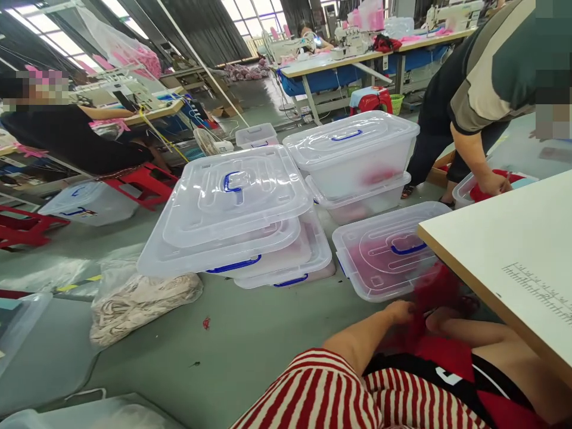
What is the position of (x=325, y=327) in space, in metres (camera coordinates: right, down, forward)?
(0.152, 0.591, 0.740)

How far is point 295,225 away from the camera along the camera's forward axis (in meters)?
0.535

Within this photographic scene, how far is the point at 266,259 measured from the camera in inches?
30.66

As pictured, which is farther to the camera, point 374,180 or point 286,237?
point 374,180

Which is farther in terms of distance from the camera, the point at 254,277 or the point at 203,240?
the point at 254,277

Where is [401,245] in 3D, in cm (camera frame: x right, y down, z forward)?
(45.4, 16.7, 66.8)

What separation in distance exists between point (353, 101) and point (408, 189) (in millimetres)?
1335

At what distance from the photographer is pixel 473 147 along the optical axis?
424mm

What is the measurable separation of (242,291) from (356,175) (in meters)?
1.063

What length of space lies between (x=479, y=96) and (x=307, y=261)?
0.834 m

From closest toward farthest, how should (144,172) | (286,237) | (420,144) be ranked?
(286,237) < (420,144) < (144,172)

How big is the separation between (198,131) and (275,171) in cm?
147.1

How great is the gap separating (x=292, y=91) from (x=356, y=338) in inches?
116.78

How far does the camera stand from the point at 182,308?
1283 millimetres

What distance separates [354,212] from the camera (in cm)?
123.0

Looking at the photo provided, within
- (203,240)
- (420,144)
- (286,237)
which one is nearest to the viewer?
(286,237)

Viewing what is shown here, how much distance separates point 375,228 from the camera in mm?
752

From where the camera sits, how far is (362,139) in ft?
2.420

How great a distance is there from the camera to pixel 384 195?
105.7 cm

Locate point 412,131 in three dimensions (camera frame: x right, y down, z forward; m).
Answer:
(0.489, -0.448, 0.645)

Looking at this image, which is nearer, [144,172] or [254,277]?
[254,277]

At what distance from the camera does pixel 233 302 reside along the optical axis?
1.185 meters

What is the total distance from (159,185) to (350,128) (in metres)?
1.940
